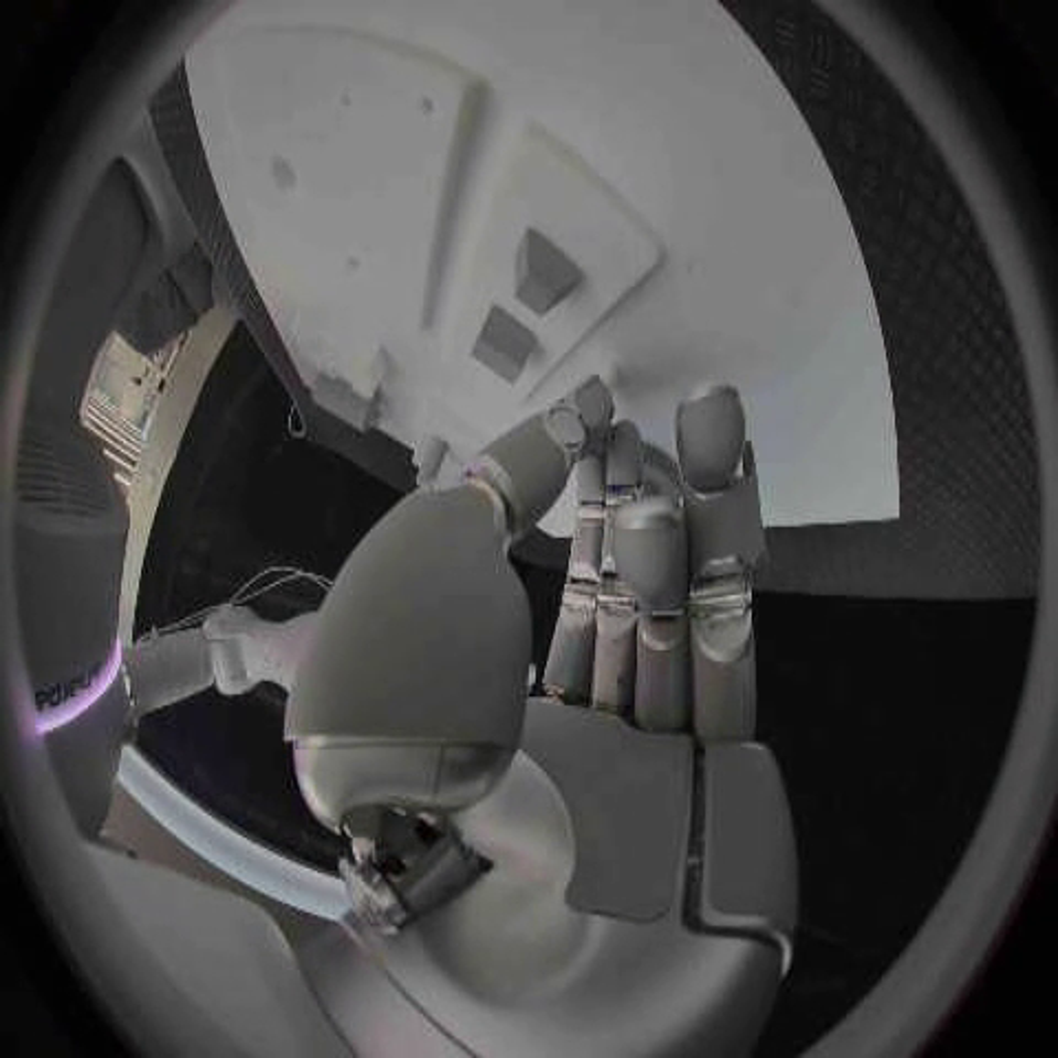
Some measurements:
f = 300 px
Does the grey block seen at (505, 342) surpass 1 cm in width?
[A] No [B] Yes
B
